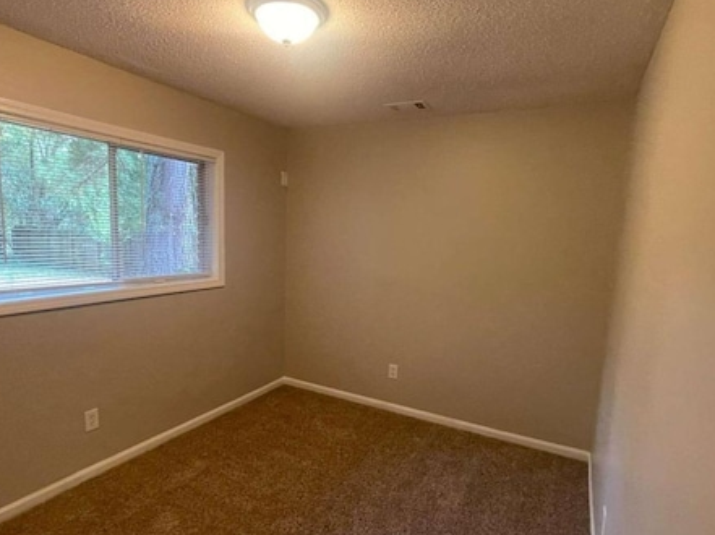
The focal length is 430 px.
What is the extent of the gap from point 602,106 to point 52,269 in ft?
10.5

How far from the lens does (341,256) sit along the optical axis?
3.57 m

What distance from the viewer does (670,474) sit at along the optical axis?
0.88 metres

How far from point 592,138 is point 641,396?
188 cm

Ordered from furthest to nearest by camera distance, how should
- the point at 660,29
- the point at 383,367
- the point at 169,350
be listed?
the point at 383,367 > the point at 169,350 > the point at 660,29

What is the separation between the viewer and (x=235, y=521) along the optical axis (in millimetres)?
2065

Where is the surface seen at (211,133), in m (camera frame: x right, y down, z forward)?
(-1.00, -0.90, 2.98)

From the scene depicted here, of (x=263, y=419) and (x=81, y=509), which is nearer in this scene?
(x=81, y=509)

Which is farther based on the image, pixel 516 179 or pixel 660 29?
pixel 516 179

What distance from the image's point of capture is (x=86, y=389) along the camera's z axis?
7.63 feet

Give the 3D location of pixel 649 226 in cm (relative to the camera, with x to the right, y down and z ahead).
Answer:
(102, -14, 152)

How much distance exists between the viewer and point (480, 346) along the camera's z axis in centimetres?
308

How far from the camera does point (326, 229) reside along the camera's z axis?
11.8 ft

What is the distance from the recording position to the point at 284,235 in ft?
12.3

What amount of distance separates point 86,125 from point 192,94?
2.45ft

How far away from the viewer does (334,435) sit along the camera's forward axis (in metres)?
2.99

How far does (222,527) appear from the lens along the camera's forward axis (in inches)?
79.2

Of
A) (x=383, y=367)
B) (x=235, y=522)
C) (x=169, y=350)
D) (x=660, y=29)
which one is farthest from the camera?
(x=383, y=367)

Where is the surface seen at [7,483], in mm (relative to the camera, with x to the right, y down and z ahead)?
(-1706, 1058, 2010)

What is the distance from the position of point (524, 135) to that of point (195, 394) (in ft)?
9.35

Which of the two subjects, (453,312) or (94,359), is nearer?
(94,359)

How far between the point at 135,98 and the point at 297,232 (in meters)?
1.60

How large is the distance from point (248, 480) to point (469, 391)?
165cm
